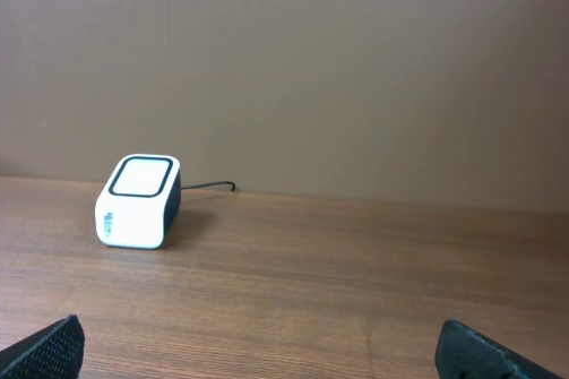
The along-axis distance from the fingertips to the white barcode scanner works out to 34.3 cm.
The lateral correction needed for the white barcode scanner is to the left.
